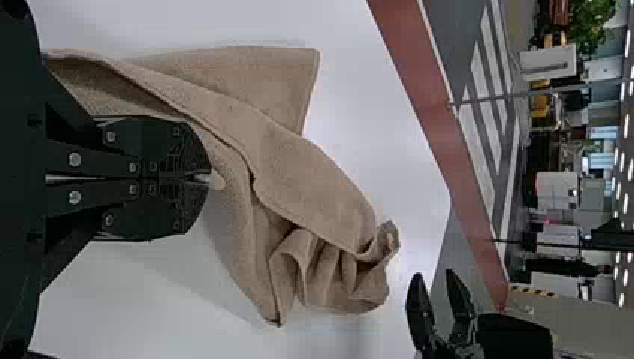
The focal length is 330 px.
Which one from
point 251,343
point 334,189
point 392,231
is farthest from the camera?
point 392,231

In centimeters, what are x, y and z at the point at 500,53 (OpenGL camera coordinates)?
(311.6, 213.2, -546.8)

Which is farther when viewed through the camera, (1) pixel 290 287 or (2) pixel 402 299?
(2) pixel 402 299

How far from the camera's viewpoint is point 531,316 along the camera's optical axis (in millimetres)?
5163

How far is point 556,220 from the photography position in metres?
7.406

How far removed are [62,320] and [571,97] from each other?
419.28 inches

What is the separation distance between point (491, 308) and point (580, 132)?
5.973 meters

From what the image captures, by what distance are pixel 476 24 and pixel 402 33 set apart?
249.8cm

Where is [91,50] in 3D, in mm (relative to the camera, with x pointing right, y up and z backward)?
(-171, 97, -243)

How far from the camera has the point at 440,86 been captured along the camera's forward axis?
3.299 metres

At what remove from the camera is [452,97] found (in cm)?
359.5

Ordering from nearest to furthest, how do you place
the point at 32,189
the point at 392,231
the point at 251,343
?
the point at 32,189
the point at 251,343
the point at 392,231

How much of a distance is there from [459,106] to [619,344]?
421.8 cm

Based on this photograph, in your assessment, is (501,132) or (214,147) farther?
(501,132)

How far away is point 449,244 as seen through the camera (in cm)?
351.6

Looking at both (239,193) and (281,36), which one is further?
(281,36)

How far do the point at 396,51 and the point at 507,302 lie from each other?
16.655 feet

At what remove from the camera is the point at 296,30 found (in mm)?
418

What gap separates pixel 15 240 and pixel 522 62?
7.963m

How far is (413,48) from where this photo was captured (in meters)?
2.757

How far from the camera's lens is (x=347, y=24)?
50.6 centimetres

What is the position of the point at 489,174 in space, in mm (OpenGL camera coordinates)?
(2638, 60, -4929)

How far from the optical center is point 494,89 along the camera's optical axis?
5.134 meters
